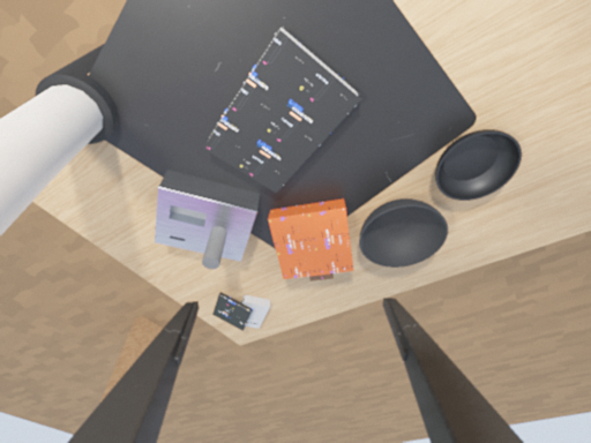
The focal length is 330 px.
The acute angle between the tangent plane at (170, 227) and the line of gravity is 90°.
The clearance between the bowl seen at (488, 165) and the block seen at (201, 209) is 10.1 in.
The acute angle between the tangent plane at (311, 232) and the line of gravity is 76°.
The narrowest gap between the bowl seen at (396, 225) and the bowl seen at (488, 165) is 0.9 in.
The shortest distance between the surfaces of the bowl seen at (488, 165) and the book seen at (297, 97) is 5.4 in.
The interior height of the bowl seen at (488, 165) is 1.0 in.
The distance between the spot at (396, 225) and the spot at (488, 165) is 6.3 in.
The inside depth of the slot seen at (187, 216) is 0.7 in.
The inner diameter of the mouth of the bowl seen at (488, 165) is 4.1 in.
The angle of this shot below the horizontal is 49°.
